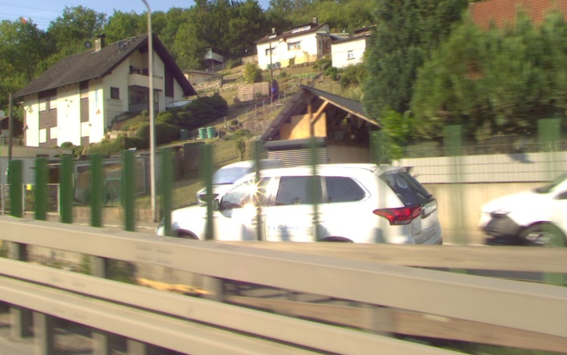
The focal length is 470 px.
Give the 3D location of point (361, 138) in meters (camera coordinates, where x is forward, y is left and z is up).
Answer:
(24.05, -3.93, 1.91)

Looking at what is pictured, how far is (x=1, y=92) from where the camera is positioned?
73.5 meters

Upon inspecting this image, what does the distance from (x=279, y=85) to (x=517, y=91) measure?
41.3 m

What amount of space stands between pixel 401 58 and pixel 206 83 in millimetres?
49242

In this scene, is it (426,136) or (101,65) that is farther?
(101,65)

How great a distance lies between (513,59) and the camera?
1011 cm

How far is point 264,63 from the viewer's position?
2564 inches

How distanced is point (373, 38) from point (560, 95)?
27.7 feet

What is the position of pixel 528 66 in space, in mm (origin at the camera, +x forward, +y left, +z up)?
(9856, -5037, 2199)

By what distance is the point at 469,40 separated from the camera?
10.8 metres

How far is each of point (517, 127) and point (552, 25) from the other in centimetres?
213

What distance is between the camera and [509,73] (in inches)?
396

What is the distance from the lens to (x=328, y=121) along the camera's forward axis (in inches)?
956

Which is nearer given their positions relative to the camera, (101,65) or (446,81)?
(446,81)

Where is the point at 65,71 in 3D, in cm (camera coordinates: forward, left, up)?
(4535, 2166, 1013)

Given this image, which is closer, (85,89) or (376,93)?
(376,93)

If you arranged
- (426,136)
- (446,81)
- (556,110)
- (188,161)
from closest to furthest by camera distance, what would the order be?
(556,110), (446,81), (426,136), (188,161)

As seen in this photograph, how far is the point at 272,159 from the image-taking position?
21.2 m

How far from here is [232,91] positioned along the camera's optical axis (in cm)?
5899

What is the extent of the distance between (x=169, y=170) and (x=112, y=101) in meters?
37.8

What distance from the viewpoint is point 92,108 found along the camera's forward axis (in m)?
40.4

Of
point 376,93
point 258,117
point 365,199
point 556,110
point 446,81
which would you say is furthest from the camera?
point 258,117

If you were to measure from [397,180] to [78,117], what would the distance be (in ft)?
134
